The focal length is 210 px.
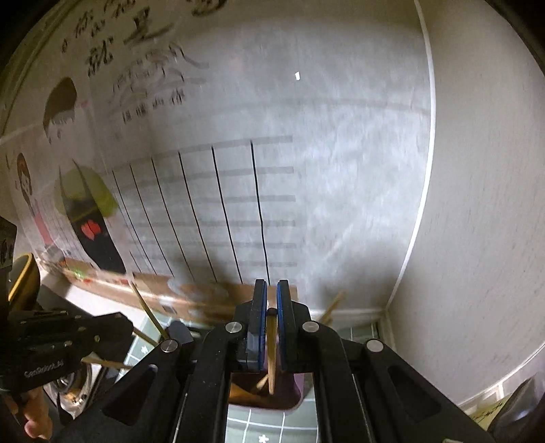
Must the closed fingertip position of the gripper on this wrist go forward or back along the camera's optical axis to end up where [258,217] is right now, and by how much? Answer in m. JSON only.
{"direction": "forward", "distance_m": 0.104}

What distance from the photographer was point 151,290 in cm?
35.7

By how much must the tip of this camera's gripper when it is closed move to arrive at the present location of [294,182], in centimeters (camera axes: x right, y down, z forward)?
(2.1, -8.6, 7.5)

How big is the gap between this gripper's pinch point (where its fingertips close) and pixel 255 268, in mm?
150

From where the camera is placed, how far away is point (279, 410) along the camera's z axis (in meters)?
0.156

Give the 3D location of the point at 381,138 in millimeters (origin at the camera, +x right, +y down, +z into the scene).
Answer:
(103, -88, 164)

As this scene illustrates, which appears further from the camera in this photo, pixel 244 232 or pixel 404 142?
pixel 244 232

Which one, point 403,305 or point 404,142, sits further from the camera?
point 403,305

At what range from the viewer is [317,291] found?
0.938ft

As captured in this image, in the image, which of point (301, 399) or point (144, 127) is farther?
point (144, 127)

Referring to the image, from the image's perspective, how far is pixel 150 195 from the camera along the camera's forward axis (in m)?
0.235

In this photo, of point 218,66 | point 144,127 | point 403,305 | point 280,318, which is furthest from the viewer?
point 403,305

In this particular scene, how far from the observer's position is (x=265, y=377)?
220mm

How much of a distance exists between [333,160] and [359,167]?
2.6 centimetres

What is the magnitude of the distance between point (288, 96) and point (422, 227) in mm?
198

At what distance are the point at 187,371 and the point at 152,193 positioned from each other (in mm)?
233

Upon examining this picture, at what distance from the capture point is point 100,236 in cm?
30.1

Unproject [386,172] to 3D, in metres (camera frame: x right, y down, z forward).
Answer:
(0.114, -0.059, 0.182)

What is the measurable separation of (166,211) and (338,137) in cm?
21.9

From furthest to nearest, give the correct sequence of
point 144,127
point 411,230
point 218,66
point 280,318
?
point 411,230, point 144,127, point 218,66, point 280,318

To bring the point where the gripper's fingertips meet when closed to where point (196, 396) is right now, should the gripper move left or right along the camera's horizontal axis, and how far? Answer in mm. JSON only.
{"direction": "left", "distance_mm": 23}

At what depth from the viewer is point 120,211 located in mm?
258

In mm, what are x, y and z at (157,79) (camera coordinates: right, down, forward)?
(-120, -160, 153)

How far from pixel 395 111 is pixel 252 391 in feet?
1.107

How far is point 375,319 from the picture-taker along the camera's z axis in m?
0.292

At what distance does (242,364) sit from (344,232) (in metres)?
0.192

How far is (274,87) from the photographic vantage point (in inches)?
6.08
